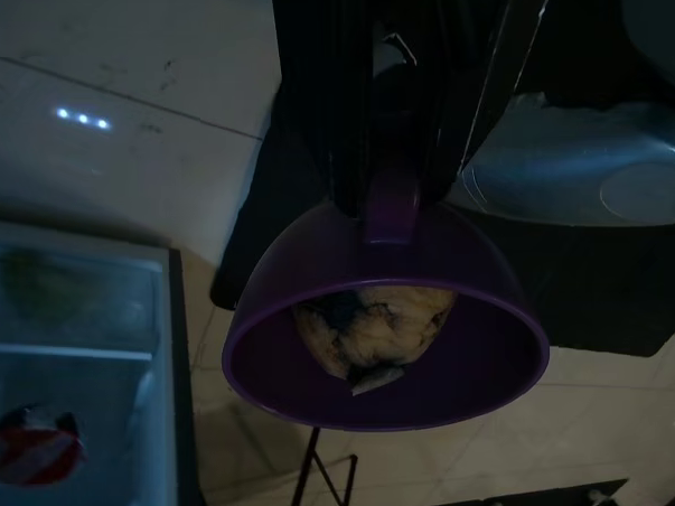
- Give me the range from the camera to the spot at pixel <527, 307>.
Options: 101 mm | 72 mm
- 101 mm
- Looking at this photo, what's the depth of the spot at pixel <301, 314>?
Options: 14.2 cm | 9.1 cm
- 14.2 cm
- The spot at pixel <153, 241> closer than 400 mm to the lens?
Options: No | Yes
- No
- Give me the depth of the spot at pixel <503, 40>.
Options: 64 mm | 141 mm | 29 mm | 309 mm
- 64 mm
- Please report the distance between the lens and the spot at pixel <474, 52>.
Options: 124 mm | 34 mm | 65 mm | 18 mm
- 65 mm
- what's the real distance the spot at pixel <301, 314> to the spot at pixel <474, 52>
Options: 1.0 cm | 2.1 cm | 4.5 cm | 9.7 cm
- 9.7 cm
